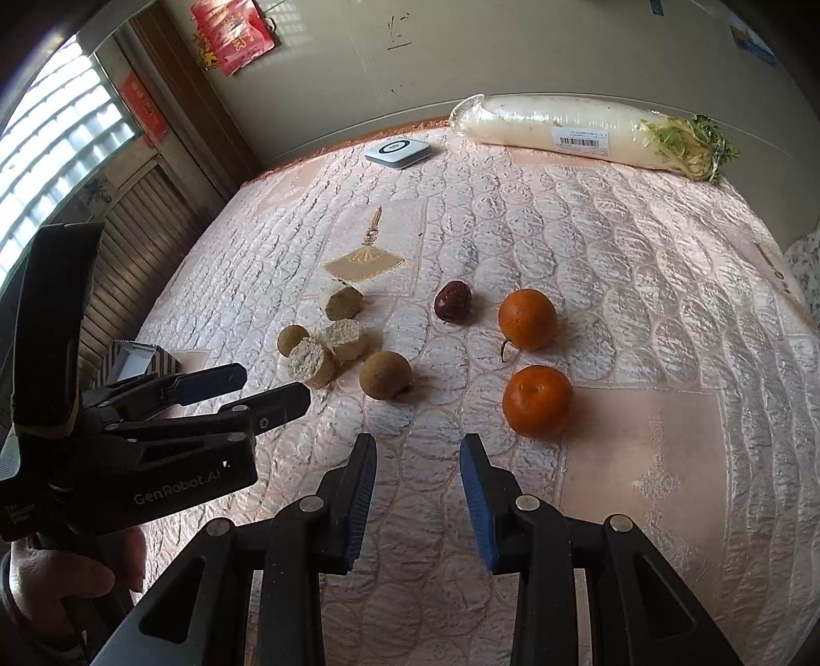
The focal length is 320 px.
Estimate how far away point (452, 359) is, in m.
0.182
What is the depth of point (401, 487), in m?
0.153
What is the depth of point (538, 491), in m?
0.131
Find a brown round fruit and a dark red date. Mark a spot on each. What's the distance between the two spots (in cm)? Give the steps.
Brown round fruit: at (385, 373), depth ≈ 16.7 cm
Dark red date: at (454, 302), depth ≈ 18.4 cm
Offset in the image plane ≈ 5.7 cm
Depth offset = 18.4 - 16.7 = 1.7 cm
Straight-line distance = √(offset in the image plane² + depth offset²) = √(5.7² + 1.7²) = 5.9 cm
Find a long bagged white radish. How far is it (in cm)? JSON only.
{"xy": [576, 126], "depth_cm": 21.6}
